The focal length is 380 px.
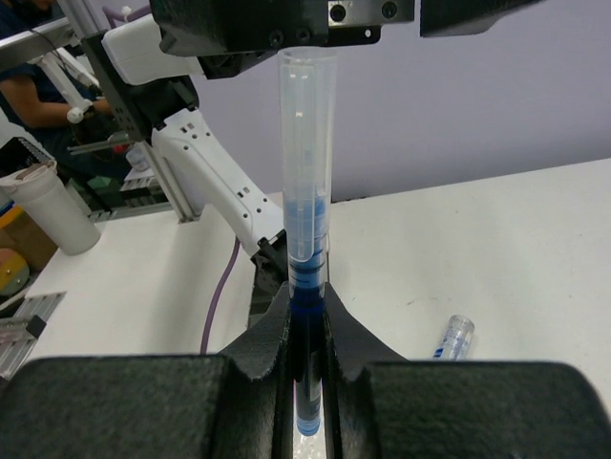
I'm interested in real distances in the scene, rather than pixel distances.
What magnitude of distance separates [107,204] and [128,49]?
170.2 centimetres

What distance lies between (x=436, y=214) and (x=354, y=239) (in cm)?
15.2

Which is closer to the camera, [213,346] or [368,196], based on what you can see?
[213,346]

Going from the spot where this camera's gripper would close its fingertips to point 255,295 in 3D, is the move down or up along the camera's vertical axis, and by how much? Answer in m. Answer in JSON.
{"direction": "down", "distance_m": 0.079}

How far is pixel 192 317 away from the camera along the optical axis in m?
0.599

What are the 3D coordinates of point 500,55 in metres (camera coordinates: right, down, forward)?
(0.306, -0.292, 0.605)

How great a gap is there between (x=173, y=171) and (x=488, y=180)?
0.607 metres

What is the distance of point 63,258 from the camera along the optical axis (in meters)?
0.796

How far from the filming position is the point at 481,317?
1.638 feet

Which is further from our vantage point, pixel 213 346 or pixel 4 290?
pixel 4 290

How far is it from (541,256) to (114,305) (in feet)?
2.310

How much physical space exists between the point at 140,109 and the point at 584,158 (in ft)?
2.584

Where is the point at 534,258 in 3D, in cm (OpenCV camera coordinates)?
(32.7, 3.4, 55.1)

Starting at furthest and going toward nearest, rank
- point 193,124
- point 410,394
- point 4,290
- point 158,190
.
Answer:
point 4,290
point 158,190
point 193,124
point 410,394

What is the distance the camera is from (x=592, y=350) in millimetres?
439

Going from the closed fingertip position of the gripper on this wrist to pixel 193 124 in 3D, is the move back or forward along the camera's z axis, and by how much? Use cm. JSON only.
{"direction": "forward", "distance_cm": 29.9}

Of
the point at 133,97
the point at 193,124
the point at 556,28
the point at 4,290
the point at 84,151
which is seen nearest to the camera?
the point at 133,97

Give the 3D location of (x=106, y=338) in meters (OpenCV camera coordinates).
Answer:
(-0.337, 0.167, 0.607)

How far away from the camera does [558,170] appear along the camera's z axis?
681mm

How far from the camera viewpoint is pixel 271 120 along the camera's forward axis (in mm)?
688

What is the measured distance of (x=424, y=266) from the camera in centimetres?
58.4

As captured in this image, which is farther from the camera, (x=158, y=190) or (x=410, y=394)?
(x=158, y=190)

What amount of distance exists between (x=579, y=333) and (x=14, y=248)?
255.9cm

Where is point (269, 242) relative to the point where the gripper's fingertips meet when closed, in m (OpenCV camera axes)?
(-0.051, -0.009, 0.309)

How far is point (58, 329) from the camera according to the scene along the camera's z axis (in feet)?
2.111

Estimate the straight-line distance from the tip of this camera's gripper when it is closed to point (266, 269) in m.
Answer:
0.328

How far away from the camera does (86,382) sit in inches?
1.28
